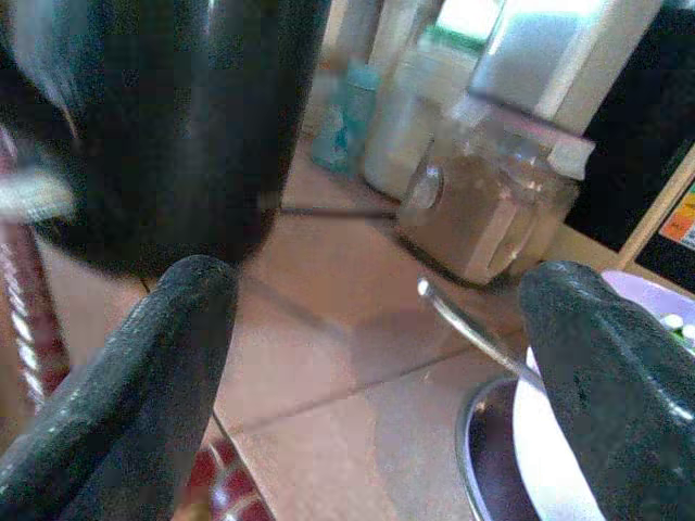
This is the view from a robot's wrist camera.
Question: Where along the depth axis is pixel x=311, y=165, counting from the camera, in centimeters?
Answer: 53.5 cm.

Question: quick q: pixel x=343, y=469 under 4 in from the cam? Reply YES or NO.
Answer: NO.

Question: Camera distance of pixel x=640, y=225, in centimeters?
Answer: 39.2 cm.

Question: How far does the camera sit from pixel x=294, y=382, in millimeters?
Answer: 224 mm.

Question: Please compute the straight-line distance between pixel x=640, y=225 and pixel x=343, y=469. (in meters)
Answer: 0.354 m.

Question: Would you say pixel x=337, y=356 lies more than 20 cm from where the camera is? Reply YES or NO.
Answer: YES.

